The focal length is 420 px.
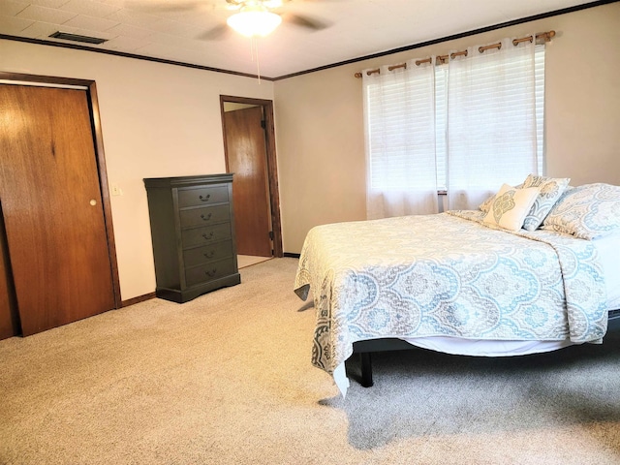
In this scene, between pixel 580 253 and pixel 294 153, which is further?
pixel 294 153

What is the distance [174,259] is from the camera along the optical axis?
399 cm

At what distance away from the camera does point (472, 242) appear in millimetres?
2393

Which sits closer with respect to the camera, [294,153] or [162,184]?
[162,184]

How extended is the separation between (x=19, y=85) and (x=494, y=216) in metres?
3.69

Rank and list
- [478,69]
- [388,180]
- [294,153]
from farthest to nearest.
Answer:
[294,153] → [388,180] → [478,69]

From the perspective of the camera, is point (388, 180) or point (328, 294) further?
point (388, 180)

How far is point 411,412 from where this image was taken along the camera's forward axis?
6.78 feet

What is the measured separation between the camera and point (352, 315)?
79.0 inches

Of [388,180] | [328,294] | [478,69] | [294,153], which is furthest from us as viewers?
[294,153]

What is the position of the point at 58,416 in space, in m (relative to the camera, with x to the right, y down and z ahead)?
(-1.31, 0.96, 2.21)

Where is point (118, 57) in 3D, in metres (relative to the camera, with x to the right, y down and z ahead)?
(-1.75, -1.60, 3.88)

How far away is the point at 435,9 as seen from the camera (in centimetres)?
324

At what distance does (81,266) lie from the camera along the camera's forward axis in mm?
3682

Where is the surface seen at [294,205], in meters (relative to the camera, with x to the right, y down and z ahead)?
(-0.20, -0.35, 5.62)

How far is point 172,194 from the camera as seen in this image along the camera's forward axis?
12.6ft

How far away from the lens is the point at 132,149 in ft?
13.1

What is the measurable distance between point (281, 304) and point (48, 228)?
2.02m

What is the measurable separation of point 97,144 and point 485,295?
3379 mm

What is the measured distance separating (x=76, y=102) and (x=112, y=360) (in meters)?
2.23

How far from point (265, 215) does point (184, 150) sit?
5.19 feet

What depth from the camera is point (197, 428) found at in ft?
6.66

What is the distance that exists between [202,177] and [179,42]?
1.20 m
